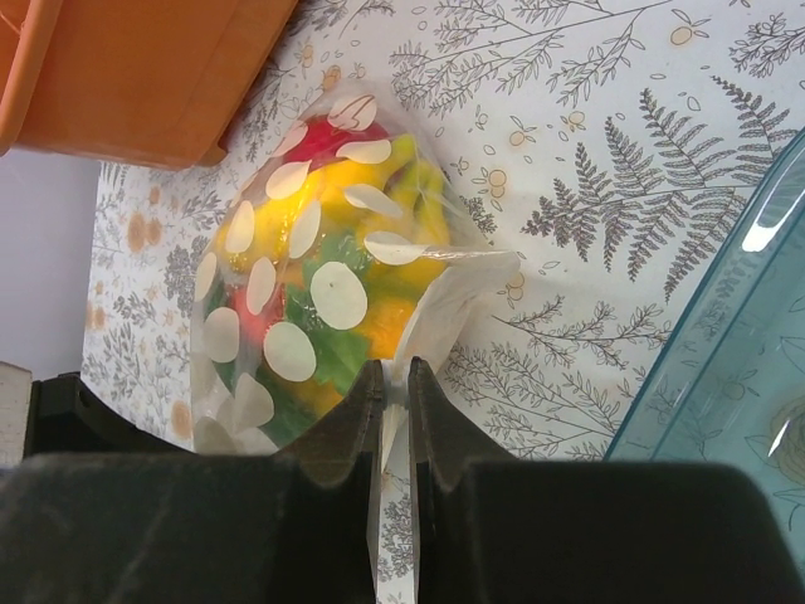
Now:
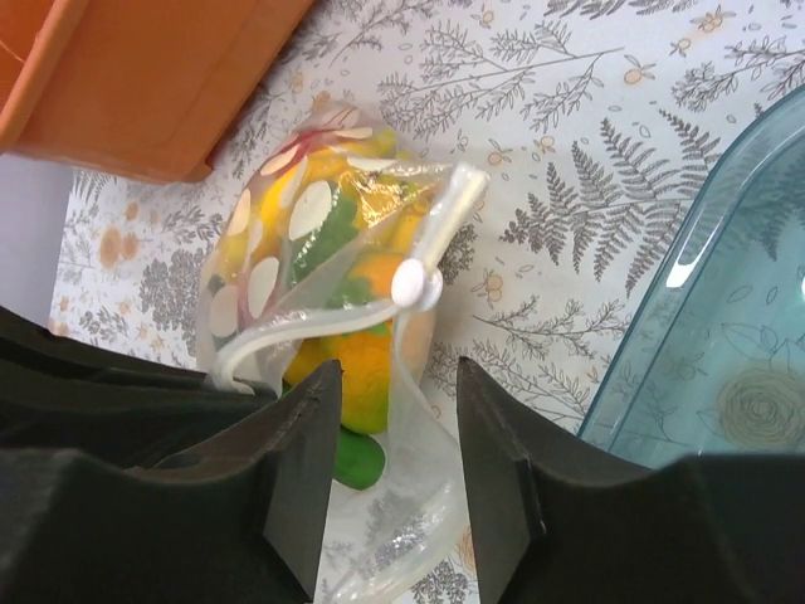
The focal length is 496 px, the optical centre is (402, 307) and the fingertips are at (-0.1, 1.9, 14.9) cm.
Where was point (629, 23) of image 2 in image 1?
out of view
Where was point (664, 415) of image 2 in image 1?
[706, 439]
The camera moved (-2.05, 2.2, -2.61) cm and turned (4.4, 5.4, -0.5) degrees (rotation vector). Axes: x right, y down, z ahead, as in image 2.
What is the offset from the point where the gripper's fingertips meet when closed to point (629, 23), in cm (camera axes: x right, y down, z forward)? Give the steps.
In image 1: out of view, so can't triangulate
Depth by eye ≈ 27.7 cm
Right of the camera ≈ 12.8 cm
Down from the camera ≈ -16.1 cm
From the fingertips = (right, down, depth) − fingertips = (12.8, -16.1, 27.7) − (-0.1, 1.9, 14.9) = (12.9, -18.0, 12.8) cm
Would closing now pinch that exact spot? no
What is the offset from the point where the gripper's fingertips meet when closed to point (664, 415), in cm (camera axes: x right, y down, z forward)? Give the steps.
In image 1: (706, 439)
Lens distortion: small
Corrected for the turn = (706, 439) rotated by (-4.4, -5.4, 0.5) degrees = (650, 475)
Shift in y = 475 − 415 = 60 px
Pixels from centre = 475 − 307 = 168 px
Depth = (focal length × move down − pixels from centre × move ahead) / shift = (496 × 2.2 − 168 × (-2.61)) / 60 = (1091.2 − (-438.48)) / 60 = 1529.68 / 60 = 25.5 cm
Right of the camera = (x − centre x) × depth / focal length = (664 − 402) × 25.5 / 496 = 13.5 cm
Down from the camera = (y − centre y) × depth / focal length = (415 − 307) × 25.5 / 496 = 5.6 cm
From the fingertips = (right, down, depth) − fingertips = (13.5, 5.6, 25.5) − (-0.1, 1.9, 14.9) = (13.6, 3.7, 10.6) cm
Would closing now pinch that exact spot? no
